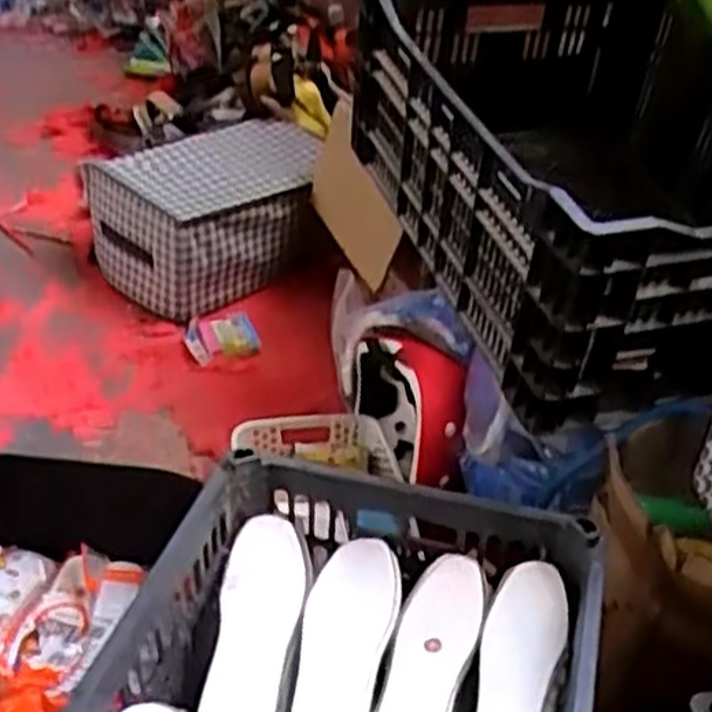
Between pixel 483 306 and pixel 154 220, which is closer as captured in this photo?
pixel 483 306

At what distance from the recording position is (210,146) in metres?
1.804

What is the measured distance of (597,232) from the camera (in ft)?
2.484

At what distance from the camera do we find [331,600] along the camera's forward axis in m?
0.828

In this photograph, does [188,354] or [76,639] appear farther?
[188,354]

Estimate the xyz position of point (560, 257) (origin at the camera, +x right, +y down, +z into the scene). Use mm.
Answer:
(169, -81, 793)

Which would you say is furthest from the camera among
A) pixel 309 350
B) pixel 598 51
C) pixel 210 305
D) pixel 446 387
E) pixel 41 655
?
pixel 210 305

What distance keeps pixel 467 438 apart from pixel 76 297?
873mm

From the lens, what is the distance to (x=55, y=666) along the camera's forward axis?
0.947 meters

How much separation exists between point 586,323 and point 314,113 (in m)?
1.037

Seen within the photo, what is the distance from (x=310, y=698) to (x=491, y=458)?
0.380 meters

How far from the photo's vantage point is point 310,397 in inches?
56.74

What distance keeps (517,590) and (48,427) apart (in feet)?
2.627

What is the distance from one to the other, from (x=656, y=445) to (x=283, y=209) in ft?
2.765

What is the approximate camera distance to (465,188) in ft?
3.271

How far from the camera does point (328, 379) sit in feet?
4.660

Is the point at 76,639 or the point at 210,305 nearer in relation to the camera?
the point at 76,639

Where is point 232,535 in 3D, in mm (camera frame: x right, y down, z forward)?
(-112, 164, 870)

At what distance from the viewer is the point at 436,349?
119.8 cm

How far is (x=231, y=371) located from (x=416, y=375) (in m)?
0.449

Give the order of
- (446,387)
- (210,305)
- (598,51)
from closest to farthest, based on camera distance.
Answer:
(446,387) < (598,51) < (210,305)

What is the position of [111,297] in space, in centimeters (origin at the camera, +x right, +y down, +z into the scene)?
(-41.2, -9.8, 164.8)

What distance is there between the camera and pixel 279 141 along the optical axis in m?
1.780
